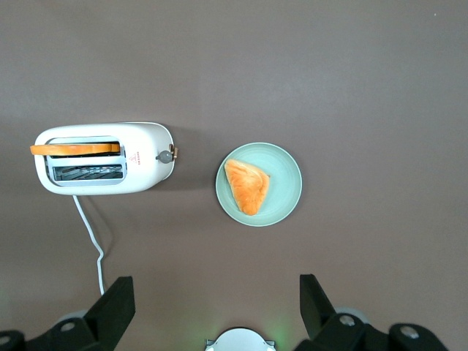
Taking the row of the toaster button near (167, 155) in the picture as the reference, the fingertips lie below it.
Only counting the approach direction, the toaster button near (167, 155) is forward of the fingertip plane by 38.0 cm.
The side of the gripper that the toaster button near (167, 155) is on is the left.
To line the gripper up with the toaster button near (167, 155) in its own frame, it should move 12.3 cm left and 4.4 cm up.
